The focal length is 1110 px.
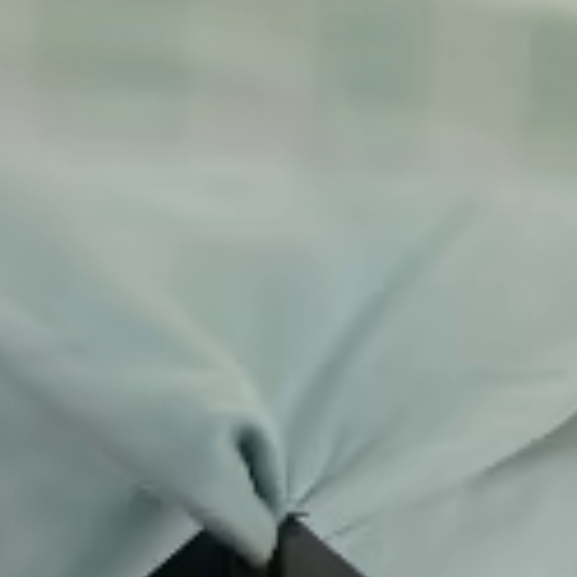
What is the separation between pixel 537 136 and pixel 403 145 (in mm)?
52

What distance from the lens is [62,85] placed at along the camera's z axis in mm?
265

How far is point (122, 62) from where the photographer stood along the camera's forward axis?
10.73 inches

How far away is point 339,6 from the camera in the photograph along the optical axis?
0.999 ft

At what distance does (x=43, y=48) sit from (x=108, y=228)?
4.4cm

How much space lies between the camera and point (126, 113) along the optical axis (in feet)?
0.90

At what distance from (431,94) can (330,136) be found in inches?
1.46

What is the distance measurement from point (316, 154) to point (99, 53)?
0.07m

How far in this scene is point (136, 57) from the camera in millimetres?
275

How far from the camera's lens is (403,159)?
1.059 feet

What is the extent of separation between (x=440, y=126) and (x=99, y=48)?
108mm

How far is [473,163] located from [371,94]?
4.3cm

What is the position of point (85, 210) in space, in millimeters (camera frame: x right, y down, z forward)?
(-49, -19, 270)

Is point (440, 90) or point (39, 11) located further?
point (440, 90)

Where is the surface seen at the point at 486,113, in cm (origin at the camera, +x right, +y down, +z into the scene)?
(5.9, -5.2, 33.8)

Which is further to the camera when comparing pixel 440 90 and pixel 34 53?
pixel 440 90

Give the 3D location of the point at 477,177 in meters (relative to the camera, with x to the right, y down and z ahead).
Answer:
(0.057, -0.033, 0.338)

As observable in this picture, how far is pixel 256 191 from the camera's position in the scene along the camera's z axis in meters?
0.30

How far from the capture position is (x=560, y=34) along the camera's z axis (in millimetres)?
350

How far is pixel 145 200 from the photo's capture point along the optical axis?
0.921 ft
